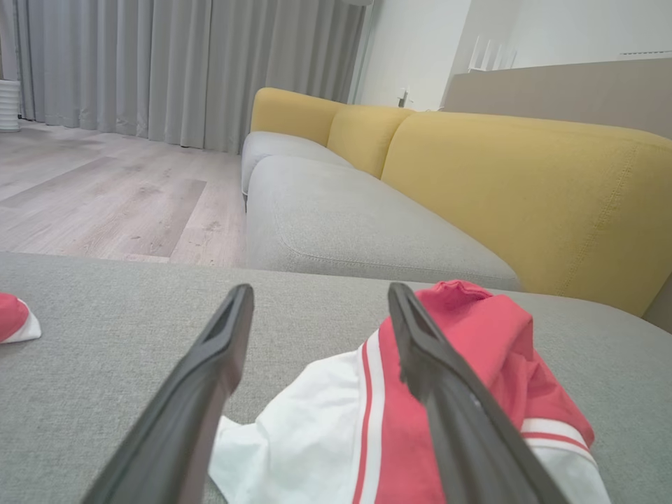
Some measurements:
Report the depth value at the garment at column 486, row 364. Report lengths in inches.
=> 7.3
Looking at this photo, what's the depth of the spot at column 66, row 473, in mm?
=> 153
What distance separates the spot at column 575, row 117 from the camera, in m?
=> 1.108
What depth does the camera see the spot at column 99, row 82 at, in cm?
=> 296.8
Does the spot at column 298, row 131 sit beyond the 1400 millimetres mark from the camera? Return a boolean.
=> true
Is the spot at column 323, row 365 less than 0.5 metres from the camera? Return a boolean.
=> true
